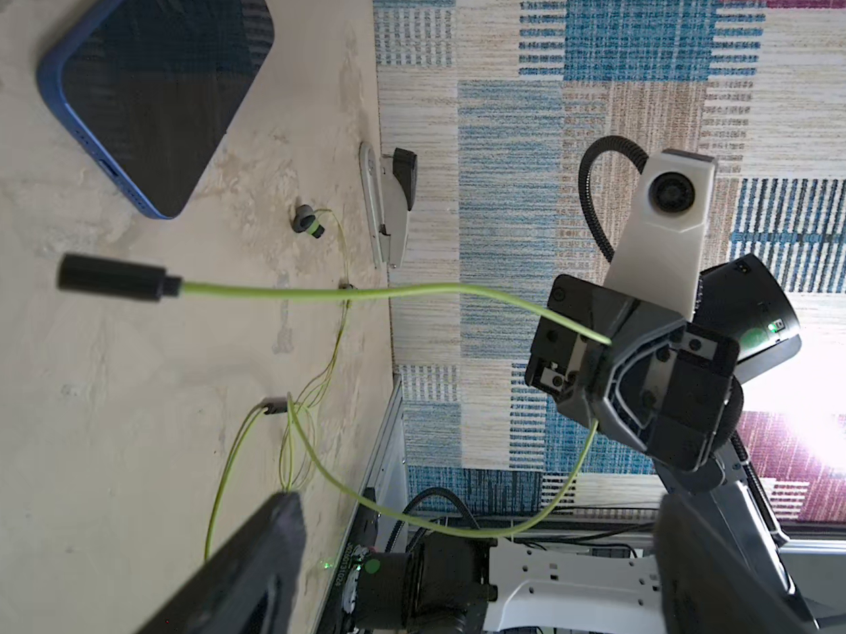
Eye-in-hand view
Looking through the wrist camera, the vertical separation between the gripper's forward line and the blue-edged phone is 2.6 inches up.
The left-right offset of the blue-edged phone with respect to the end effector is 5.4 inches to the left.
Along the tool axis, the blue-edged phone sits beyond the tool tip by 5.2 inches.
